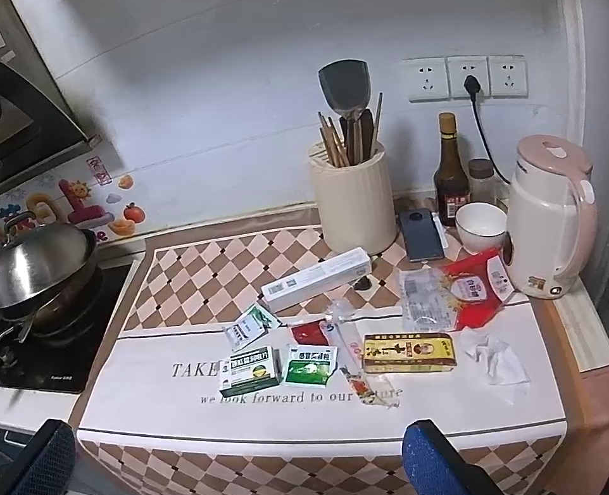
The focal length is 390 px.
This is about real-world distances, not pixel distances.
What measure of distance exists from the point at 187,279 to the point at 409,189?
53.9 cm

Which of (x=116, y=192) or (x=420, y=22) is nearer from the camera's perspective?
(x=420, y=22)

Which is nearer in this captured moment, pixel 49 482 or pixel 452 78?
pixel 49 482

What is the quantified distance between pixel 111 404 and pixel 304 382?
359 millimetres

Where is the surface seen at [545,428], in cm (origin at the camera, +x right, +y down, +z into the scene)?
(34.8, 22.5, 42.5)

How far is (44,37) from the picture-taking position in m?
0.615

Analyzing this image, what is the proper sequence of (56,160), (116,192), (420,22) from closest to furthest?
(420,22)
(56,160)
(116,192)

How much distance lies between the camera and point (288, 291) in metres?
0.690

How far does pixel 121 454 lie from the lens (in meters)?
0.551

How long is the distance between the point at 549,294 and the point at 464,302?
16.1cm

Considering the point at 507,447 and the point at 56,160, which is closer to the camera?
the point at 507,447

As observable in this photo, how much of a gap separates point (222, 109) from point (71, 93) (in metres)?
0.349

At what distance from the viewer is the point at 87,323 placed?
77.4 centimetres

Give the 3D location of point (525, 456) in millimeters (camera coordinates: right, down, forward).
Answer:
(344, 281, 449)

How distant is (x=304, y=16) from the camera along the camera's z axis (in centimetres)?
62.7

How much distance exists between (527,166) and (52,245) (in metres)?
0.892

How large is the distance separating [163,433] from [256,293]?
0.325 m

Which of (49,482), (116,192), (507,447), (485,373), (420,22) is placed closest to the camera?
(49,482)

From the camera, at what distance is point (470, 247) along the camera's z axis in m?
0.705

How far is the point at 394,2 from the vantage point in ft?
1.953

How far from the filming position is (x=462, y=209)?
2.407 ft

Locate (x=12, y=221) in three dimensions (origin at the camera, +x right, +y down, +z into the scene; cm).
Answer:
(-87.6, -12.0, 95.3)

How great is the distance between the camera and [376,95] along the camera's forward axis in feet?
2.364
